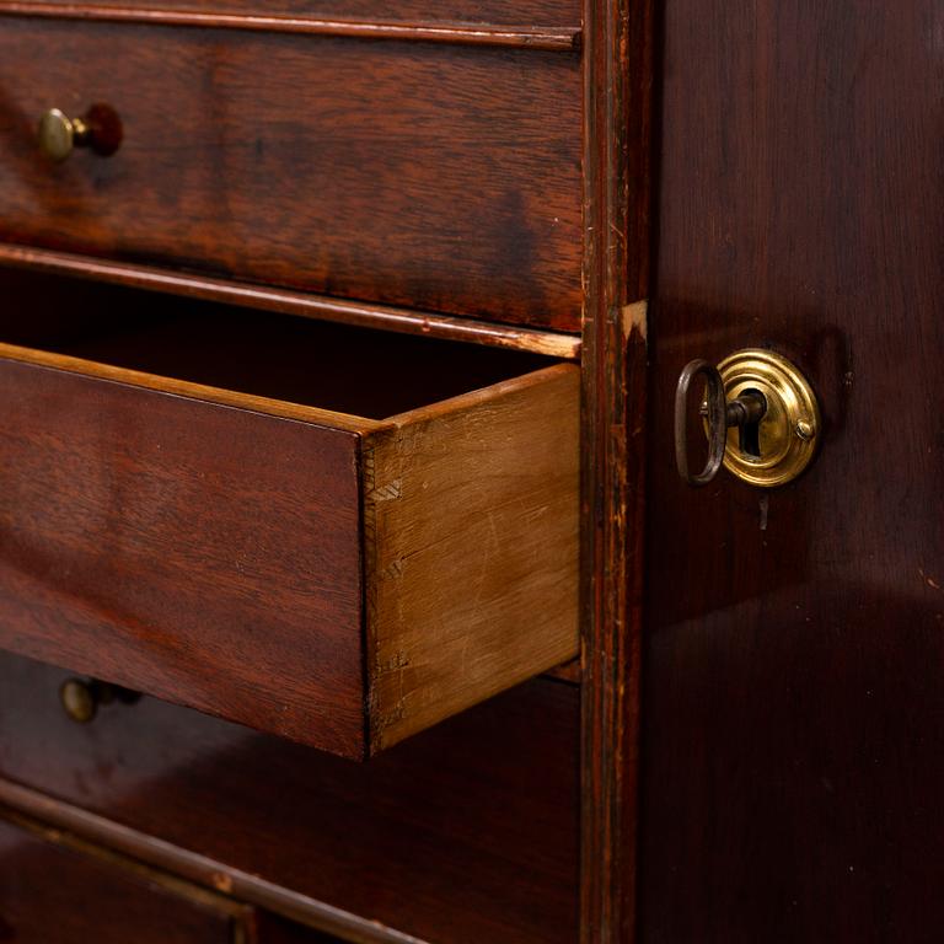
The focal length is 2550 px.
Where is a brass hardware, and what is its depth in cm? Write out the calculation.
Pixel: (750, 419)
Opposite edges: (676, 400), (819, 436)
Span in the image = sqrt((819 - 676)**2 + (436 - 400)**2) = 147 px
True span ~ 4.1 cm
Depth = focal length * true span / span in the image = 2550 * 4.1 / 147 = 71.1 cm
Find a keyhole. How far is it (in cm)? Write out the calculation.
Pixel: (751, 428)
Opposite edges: (749, 455), (756, 390)
Span in the image = sqrt((756 - 749)**2 + (455 - 390)**2) = 65 px
True span ~ 1.9 cm
Depth = focal length * true span / span in the image = 2550 * 1.9 / 65 = 74.5 cm
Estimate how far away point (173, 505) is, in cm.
71.9
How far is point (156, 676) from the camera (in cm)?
74.3
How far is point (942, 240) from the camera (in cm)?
68.0
